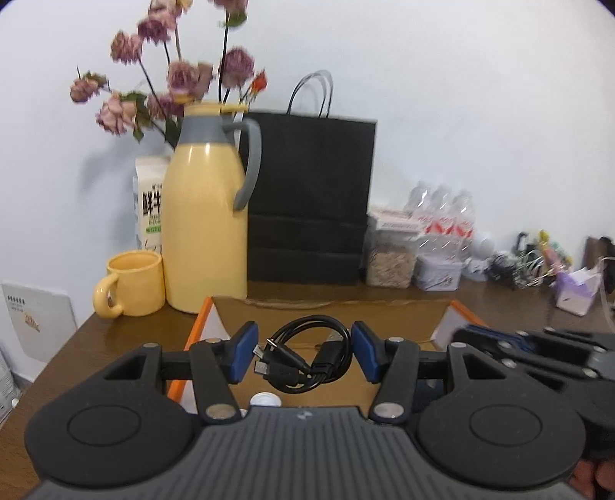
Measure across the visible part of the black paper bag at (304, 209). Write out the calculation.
Real size ≈ 32.2 cm
Edge pixels: (301, 283), (310, 116)
Apparent size = √((310 − 301)² + (283 − 116)²) = 167 px
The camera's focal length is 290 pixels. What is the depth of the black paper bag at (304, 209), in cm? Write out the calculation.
Distance from the camera = focal length × real size ÷ apparent size = 290 × 32.2 ÷ 167 = 55.9 cm
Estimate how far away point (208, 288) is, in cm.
40.7
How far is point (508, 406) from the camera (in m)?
0.051
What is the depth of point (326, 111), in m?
0.575
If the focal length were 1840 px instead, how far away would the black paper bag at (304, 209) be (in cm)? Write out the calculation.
Distance from the camera = focal length × real size ÷ apparent size = 1840 × 32.2 ÷ 167 = 354.8 cm
